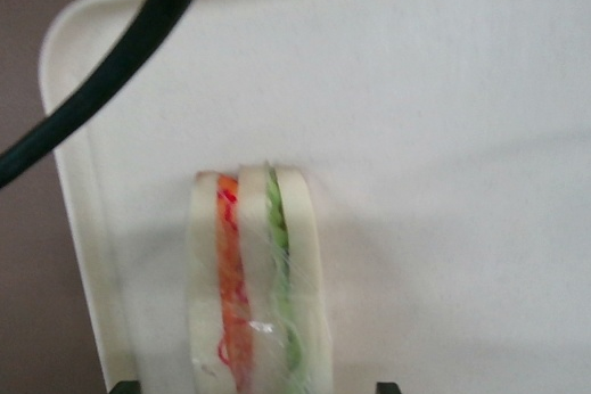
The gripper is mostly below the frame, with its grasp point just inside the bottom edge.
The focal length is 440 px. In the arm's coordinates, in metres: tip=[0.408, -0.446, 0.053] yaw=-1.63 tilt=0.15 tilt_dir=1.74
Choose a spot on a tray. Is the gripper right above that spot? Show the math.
Tray: pixel (141, 268)
Where the gripper would land: (261, 392)
Error right in the image ≈ -0.068 m
Error up in the image ≈ 0.034 m
Image right, in the arm's axes = (cos(yaw), sin(yaw)) = (cos(-1.63), sin(-1.63)) = (-0.059, -0.998)
Image up, in the arm's axes = (-sin(yaw), cos(yaw)) = (0.998, -0.059)
Move = error right * image right + error up * image up = -0.068 * (-0.059, -0.998) + 0.034 * (0.998, -0.059) = (0.038, 0.066) m
New position = tip + move = (0.408, -0.446) + (0.038, 0.066) = (0.446, -0.380) m
Length of the move = sqrt(0.038^2 + 0.066^2) = 0.076 m
Lined up (within 0.02 m)? 0.076 >= 0.02, so no
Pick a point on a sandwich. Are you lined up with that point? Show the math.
Sandwich: pixel (259, 360)
Where the gripper would land: (261, 392)
Error right in the image ≈ -0.001 m
Error up in the image ≈ 0.013 m
Image right, in the arm's axes = (cos(yaw), sin(yaw)) = (cos(-1.63), sin(-1.63)) = (-0.059, -0.998)
Image up, in the arm's axes = (-sin(yaw), cos(yaw)) = (0.998, -0.059)
Move = error right * image right + error up * image up = -0.001 * (-0.059, -0.998) + 0.013 * (0.998, -0.059) = (0.013, 0.000) m
New position = tip + move = (0.408, -0.446) + (0.013, 0.000) = (0.421, -0.446) m
Length of the move = sqrt(0.013^2 + 0.000^2) = 0.013 m
Lined up (within 0.02 m)? 0.013 < 0.02, so yes
